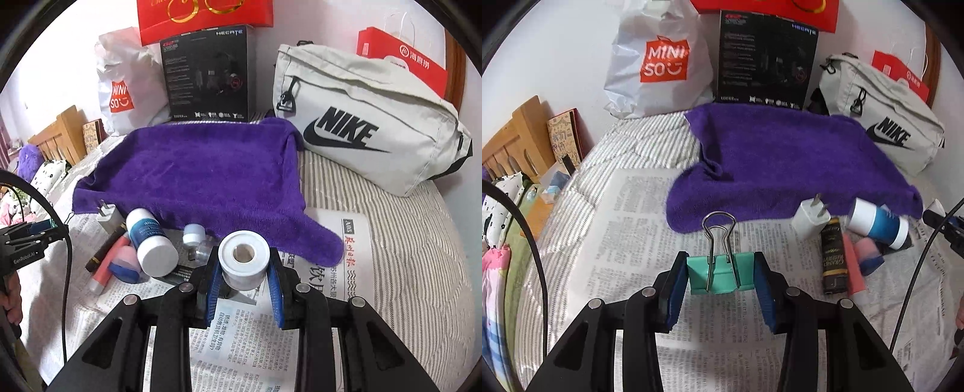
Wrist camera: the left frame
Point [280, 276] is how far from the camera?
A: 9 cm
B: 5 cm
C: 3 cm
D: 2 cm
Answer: A
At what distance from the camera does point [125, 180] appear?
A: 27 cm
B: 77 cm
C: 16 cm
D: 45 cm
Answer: A
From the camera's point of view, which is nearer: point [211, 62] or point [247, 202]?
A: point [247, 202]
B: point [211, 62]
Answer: A
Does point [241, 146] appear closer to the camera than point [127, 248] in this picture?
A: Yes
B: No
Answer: B
